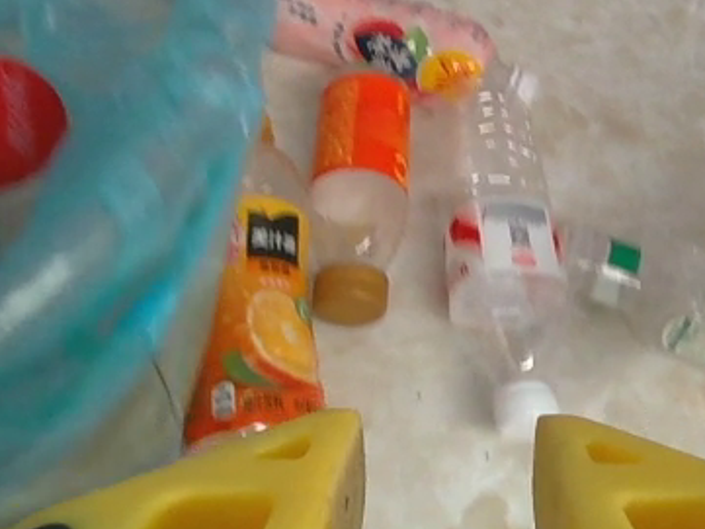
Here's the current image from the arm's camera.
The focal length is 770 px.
### To wedge a folded napkin into the gap between the juice bottle located at (x=252, y=321) and the orange bottle located at (x=360, y=155), which side of the orange bottle located at (x=360, y=155) should it go against, from the camera's view: right or left?
left

### In the image, which direction should the orange bottle located at (x=360, y=155) be nudged to increase its distance from the juice bottle located at (x=252, y=321), right or left?
right

